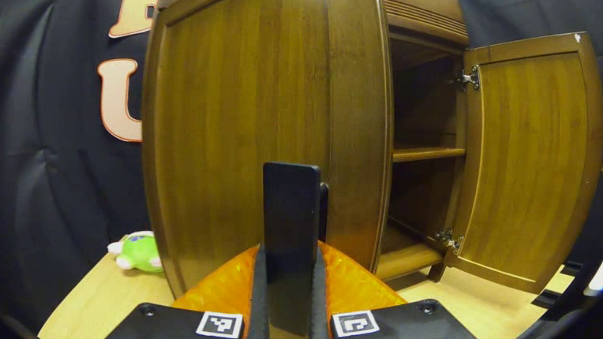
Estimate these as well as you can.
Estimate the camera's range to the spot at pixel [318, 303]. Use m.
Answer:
0.084 meters
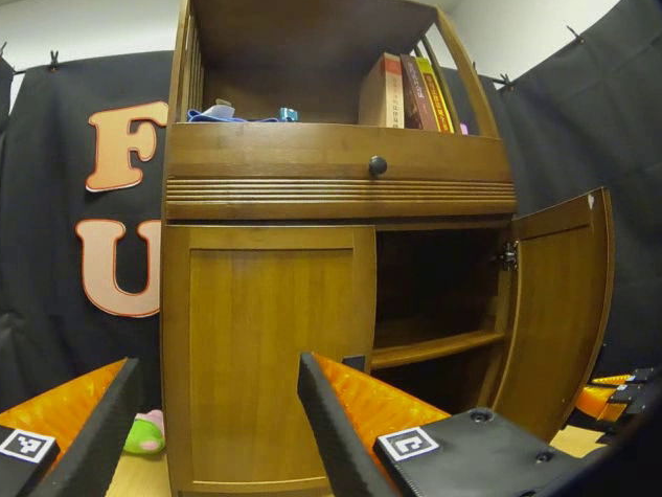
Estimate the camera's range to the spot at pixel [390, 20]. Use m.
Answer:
0.660 meters
